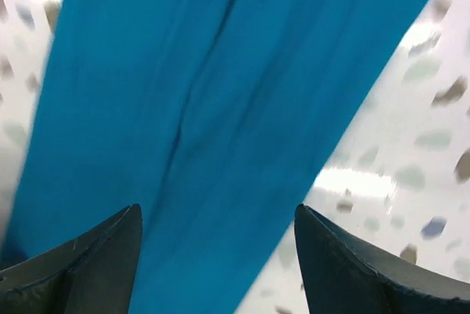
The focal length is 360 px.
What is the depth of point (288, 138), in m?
0.230
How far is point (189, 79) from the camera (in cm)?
22.6
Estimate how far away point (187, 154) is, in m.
0.241
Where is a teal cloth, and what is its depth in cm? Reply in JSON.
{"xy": [212, 69], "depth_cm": 22.2}
